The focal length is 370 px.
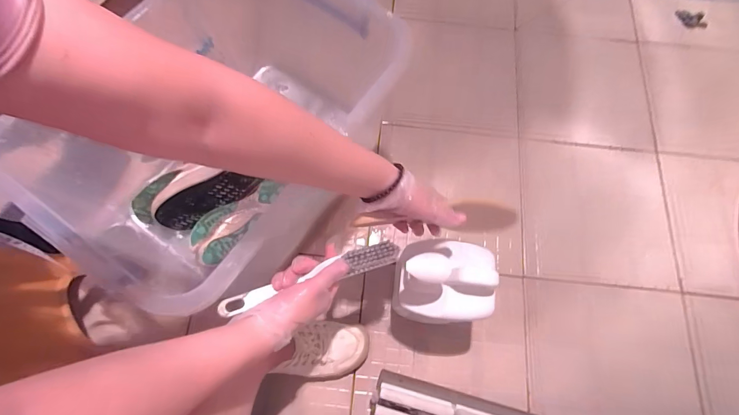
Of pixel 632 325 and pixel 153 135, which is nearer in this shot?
pixel 153 135

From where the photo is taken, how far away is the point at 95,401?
0.254 m

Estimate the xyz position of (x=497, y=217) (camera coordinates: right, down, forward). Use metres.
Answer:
(0.168, 0.013, 0.485)

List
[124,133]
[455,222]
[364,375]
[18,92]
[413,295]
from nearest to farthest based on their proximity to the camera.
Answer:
[18,92] < [124,133] < [455,222] < [413,295] < [364,375]

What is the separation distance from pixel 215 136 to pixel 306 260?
0.230 m

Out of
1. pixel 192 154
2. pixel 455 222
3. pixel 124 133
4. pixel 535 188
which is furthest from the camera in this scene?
pixel 535 188

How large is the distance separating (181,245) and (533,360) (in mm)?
654

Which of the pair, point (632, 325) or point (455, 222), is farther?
point (632, 325)

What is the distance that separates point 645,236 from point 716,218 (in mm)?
180

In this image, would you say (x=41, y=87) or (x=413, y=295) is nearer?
(x=41, y=87)

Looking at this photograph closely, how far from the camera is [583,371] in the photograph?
2.161 feet

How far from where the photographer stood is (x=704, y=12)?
87.9 centimetres

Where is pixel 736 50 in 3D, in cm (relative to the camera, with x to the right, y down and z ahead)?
(85.9, -36.9, 86.5)

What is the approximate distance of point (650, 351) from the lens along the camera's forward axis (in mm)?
671

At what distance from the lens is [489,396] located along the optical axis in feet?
2.063

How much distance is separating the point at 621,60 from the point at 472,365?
796mm

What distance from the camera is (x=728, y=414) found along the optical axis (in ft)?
2.078

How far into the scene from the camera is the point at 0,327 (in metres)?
0.509

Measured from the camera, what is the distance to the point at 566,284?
0.700 metres

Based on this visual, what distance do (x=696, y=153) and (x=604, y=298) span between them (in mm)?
402

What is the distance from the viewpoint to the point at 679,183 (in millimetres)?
763

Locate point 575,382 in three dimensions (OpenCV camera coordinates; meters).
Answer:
(0.363, 0.308, 0.651)

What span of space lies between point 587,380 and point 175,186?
77.0 centimetres
